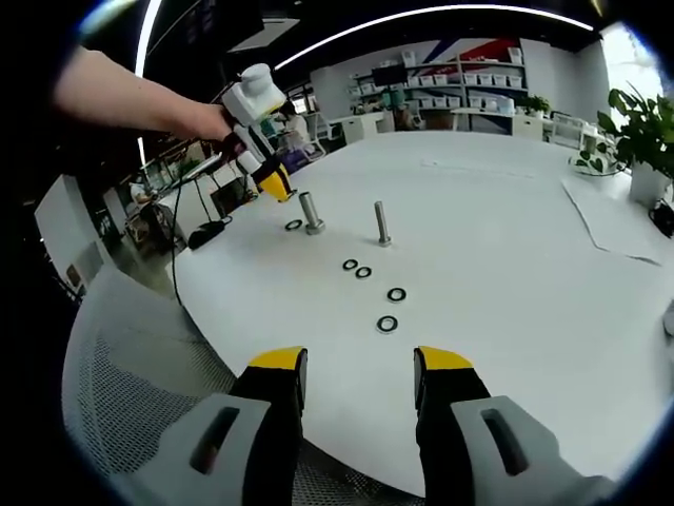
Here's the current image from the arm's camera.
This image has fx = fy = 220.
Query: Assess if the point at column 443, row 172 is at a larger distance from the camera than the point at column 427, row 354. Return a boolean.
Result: true
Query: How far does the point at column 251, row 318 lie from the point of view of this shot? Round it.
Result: 0.24 m
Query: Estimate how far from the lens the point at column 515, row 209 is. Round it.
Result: 0.29 m
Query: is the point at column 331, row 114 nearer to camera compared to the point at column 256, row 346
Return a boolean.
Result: false
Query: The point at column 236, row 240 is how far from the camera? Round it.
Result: 0.42 m
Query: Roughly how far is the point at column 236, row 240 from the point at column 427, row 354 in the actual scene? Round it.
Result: 0.43 m
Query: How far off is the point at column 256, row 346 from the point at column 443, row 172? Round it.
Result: 0.50 m
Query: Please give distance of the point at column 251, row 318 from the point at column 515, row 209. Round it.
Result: 0.42 m
